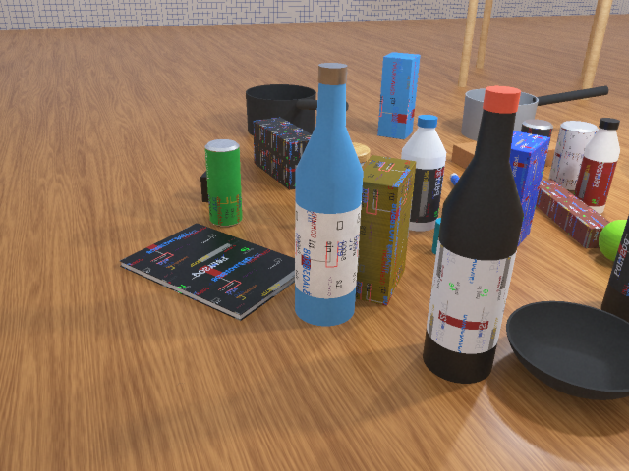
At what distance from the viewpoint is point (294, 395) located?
0.580 m

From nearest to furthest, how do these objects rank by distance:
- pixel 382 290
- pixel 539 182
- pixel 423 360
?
pixel 423 360, pixel 382 290, pixel 539 182

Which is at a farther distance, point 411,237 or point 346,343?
point 411,237

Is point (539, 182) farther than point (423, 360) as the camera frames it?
Yes

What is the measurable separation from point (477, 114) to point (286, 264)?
2.496 feet

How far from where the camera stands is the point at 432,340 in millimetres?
603

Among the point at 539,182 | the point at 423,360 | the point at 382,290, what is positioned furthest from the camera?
the point at 539,182

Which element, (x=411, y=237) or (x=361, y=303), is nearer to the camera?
(x=361, y=303)

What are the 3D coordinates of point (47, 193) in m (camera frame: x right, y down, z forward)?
(-0.483, -0.076, 1.029)

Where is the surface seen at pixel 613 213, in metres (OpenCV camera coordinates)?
(0.528, -0.039, 1.003)

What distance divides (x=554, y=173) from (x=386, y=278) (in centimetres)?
56.1

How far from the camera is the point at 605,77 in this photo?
2.101 m

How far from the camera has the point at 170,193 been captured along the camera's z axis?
1040 mm

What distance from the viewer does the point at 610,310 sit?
0.711 meters

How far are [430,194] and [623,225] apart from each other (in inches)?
10.92

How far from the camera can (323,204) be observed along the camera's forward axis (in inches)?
24.21

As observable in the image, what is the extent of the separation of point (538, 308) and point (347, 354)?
232 millimetres

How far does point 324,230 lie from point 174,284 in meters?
0.240

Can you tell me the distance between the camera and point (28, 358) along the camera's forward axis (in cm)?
62.3

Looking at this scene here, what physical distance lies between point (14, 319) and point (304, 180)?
1.293 feet

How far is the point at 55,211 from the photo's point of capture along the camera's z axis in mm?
963

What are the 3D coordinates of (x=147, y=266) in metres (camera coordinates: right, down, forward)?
(-0.231, 0.043, 0.787)

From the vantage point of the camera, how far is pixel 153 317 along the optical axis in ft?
2.285
